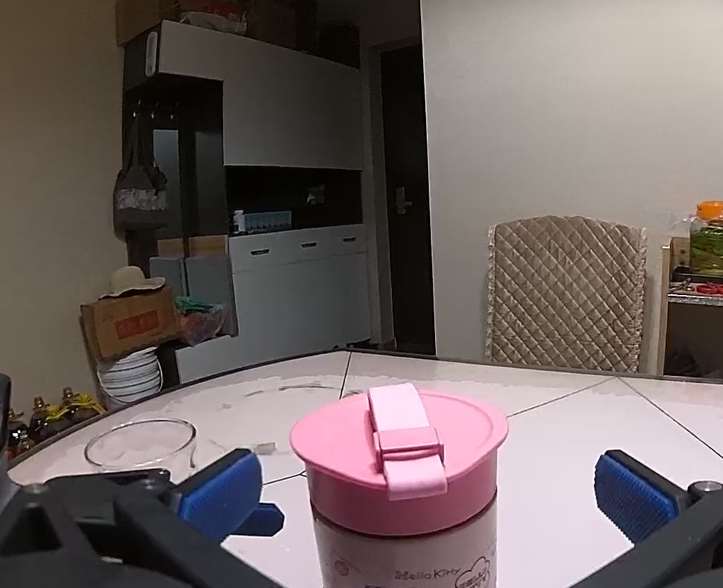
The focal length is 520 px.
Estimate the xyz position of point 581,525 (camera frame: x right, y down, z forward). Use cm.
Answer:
(15.7, 16.7, 32.6)

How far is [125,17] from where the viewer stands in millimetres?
2112

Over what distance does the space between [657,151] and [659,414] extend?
37.89 inches

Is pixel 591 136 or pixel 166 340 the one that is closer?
pixel 591 136

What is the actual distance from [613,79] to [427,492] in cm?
140.0

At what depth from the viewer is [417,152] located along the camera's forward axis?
3218mm

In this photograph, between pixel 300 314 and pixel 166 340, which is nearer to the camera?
pixel 166 340

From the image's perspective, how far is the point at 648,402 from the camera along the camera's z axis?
529 millimetres

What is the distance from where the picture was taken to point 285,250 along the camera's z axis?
9.192 feet

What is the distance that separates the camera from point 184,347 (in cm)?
229.8

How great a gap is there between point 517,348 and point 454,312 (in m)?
0.33

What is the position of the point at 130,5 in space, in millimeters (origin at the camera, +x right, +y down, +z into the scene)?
(-1167, -1412, 2077)

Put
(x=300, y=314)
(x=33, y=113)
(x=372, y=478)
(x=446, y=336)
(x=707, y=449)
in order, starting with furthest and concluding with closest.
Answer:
(x=300, y=314) > (x=33, y=113) > (x=446, y=336) > (x=707, y=449) > (x=372, y=478)

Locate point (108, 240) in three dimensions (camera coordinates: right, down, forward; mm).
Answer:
(-1221, -269, 2286)

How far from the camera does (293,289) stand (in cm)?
284.3

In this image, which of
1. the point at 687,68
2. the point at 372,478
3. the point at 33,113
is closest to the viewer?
the point at 372,478

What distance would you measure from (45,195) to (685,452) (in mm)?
2422

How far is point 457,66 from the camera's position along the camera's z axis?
4.864 ft

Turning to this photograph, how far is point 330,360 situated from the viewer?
81.8 cm

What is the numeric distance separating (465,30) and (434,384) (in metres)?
1.24

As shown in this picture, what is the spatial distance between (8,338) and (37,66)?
3.939 ft

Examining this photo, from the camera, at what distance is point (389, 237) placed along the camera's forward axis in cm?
342.8

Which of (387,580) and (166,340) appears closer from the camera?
(387,580)
